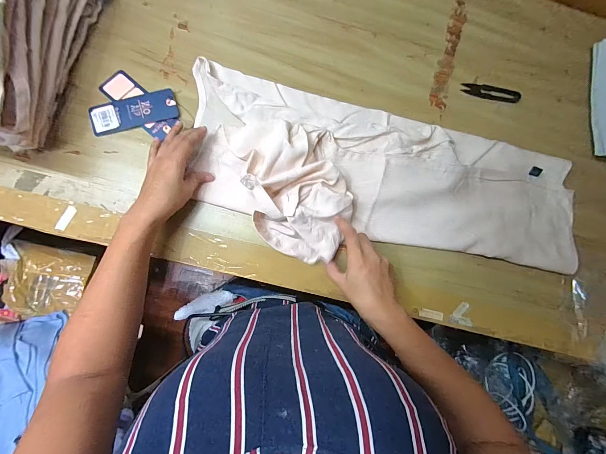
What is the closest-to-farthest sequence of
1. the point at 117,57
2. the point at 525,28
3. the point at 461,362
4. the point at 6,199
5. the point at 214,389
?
the point at 214,389, the point at 6,199, the point at 117,57, the point at 525,28, the point at 461,362

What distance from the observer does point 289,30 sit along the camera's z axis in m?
0.45

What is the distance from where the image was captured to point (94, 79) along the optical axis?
0.41m

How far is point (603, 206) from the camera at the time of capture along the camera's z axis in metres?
0.48

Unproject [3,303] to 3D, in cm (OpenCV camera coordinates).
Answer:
(-79.4, 20.3, 74.8)

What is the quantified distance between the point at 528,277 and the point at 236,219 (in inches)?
18.12

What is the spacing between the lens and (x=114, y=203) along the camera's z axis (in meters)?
0.39

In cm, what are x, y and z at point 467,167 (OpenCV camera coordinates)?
(25.4, -9.2, 43.4)

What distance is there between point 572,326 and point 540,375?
0.36 meters

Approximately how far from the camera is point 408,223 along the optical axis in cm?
43.0

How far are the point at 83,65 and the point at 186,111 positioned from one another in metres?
0.16

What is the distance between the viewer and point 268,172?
378mm

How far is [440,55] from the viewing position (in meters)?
0.47

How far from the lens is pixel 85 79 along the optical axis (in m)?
0.40

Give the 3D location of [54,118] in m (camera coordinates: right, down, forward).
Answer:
(-0.341, -0.149, 0.386)

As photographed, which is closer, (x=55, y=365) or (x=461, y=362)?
(x=55, y=365)

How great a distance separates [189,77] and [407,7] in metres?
0.38

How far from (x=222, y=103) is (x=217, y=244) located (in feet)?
0.68

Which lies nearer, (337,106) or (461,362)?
(337,106)

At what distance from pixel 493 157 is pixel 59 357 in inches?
24.76

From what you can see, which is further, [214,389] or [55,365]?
[55,365]

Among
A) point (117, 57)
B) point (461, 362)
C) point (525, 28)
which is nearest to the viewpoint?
point (117, 57)

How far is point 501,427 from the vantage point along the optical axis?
0.29 metres
